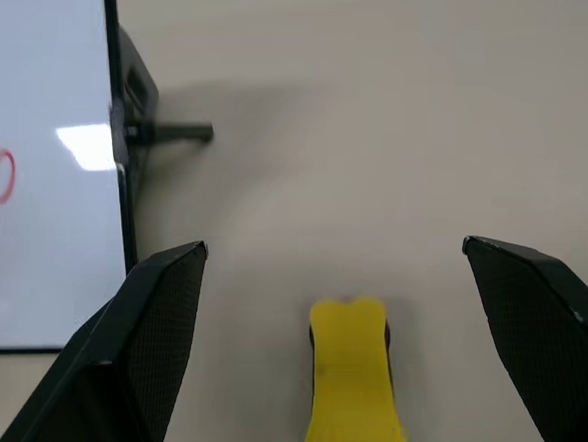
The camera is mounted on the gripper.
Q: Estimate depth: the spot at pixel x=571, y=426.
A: 6.5 centimeters
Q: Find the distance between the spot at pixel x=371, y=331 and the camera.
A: 17.1 centimeters
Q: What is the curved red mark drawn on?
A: The white board on the left
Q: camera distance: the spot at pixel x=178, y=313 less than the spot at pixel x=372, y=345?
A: yes
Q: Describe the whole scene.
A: Two black gripper jaws are spread apart over a plain, pale surface, with a yellow object between them at the bottom of the view. On the left is part of a white board with a black edge, a red mark and a bright reflection. A black part with a short peg sticks out from the board's side.
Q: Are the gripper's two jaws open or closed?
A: Open
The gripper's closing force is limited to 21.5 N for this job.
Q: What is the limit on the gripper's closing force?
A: The closing force is limited to 21.5 N.
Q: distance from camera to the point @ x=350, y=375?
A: 16.5 centimeters
